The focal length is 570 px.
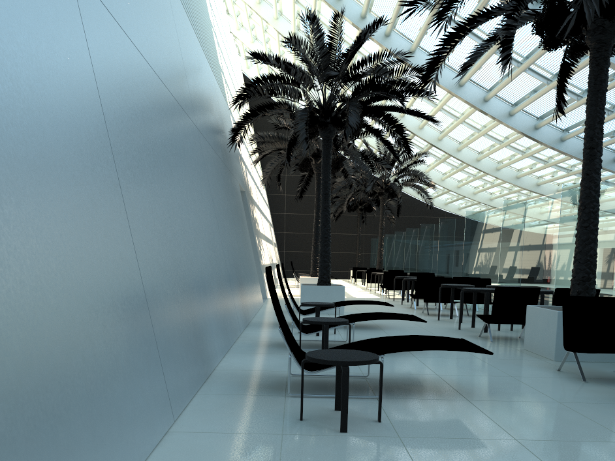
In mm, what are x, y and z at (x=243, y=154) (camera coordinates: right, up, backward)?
(-2225, 2578, -20342)

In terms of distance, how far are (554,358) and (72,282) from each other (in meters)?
6.33

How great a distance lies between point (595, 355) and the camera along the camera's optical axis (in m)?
7.22

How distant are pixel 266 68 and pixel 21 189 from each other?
111 ft

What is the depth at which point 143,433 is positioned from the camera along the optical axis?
3.28m

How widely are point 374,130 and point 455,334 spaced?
20.8ft

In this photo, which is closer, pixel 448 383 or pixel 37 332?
pixel 37 332

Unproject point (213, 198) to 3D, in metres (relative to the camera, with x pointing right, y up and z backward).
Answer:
(-1.50, 0.50, -9.32)

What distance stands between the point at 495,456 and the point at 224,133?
11.7 metres

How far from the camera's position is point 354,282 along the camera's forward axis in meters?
30.3

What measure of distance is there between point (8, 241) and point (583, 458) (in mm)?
3487

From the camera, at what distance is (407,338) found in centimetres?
567

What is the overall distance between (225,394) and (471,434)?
2157 mm

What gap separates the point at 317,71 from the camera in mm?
13312

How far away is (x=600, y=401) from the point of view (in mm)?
5035

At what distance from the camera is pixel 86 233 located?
10.5 ft

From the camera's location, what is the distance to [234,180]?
14255mm

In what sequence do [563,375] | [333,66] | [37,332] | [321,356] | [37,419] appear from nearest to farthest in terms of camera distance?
[37,419], [37,332], [321,356], [563,375], [333,66]

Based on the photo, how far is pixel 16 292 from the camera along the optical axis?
224cm

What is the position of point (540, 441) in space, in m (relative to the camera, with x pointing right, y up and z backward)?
(1.63, -1.46, -3.82)

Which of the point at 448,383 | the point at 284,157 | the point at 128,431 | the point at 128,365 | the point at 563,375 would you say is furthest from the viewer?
the point at 284,157

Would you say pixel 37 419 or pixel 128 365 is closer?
pixel 37 419
